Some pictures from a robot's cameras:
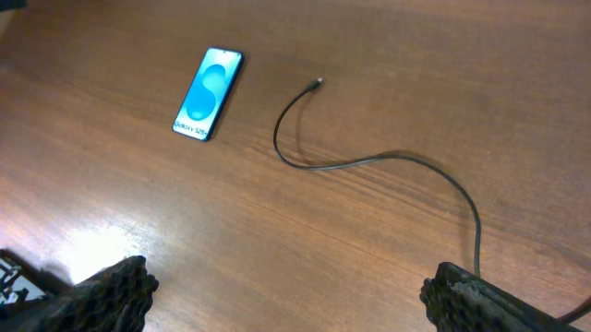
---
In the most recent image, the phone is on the left.
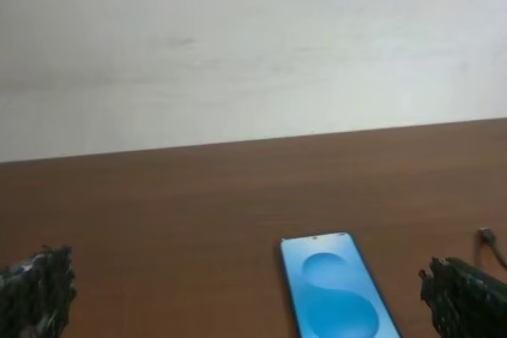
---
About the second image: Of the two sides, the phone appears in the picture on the right.
